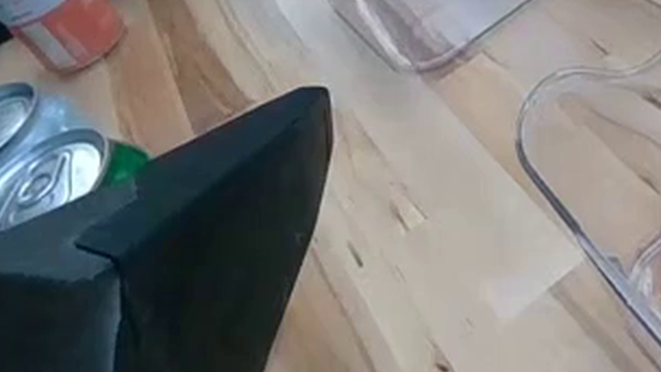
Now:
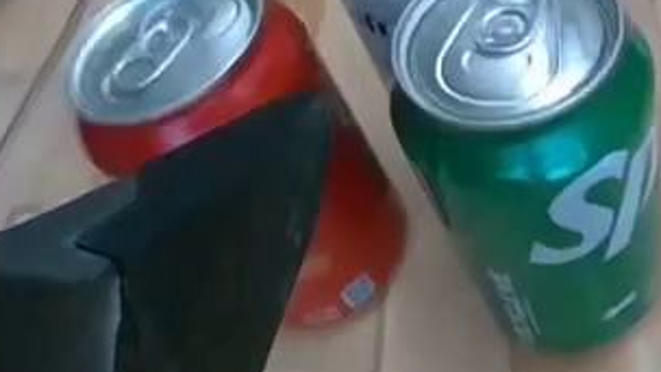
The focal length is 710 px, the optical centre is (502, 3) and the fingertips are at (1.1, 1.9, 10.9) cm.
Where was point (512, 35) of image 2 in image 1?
[41, 188]
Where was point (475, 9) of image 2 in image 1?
[18, 186]
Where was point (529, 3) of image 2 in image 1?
[53, 166]
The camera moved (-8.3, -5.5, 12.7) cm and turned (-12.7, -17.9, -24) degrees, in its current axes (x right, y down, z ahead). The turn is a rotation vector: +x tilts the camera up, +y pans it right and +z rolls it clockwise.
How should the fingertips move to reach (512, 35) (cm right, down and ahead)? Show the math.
Match in image 1: (41, 188)
Lens distortion: small
With the camera's turn undone = (41, 188) rotated by (12.7, 17.9, 24) degrees = (309, -115)
Disparity in x = 309 - 512 = -203 px
Pixels from centre = 309 - 502 = -193 px
Depth = (focal length × move right - pixels from centre × move ahead) / disparity = (710 × (-8.3) - (-193) × 12.7) / (-203) = (-5893 - (-2451.1)) / (-203) = -3441.9 / (-203) = 17.0 cm
Right of the camera = (x - centre x) × depth / focal length = (512 - 502) × 17.0 / 710 = 0.2 cm
Down from the camera = (y - centre y) × depth / focal length = (35 - 3) × 17.0 / 710 = 0.8 cm
From the fingertips = (right, down, depth) - fingertips = (0.2, 0.8, 17.0) - (1.1, 1.9, 10.9) = (-0.9, -1.1, 6.1) cm
Is that point where the fingertips would close? no
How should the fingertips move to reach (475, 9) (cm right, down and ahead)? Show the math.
Match in image 1: (18, 186)
Lens distortion: small
With the camera's turn undone = (18, 186) rotated by (12.7, 17.9, 24) degrees = (294, -125)
Disparity in x = 294 - 475 = -181 px
Pixels from centre = 294 - 502 = -208 px
Depth = (focal length × move right - pixels from centre × move ahead) / disparity = (710 × (-8.3) - (-208) × 12.7) / (-181) = (-5893 - (-2641.6)) / (-181) = -3251.4 / (-181) = 18.0 cm
Right of the camera = (x - centre x) × depth / focal length = (475 - 502) × 18.0 / 710 = -0.7 cm
Down from the camera = (y - centre y) × depth / focal length = (9 - 3) × 18.0 / 710 = 0.2 cm
From the fingertips = (right, down, depth) - fingertips = (-0.7, 0.2, 18.0) - (1.1, 1.9, 10.9) = (-1.8, -1.7, 7.1) cm
Is that point where the fingertips would close? no
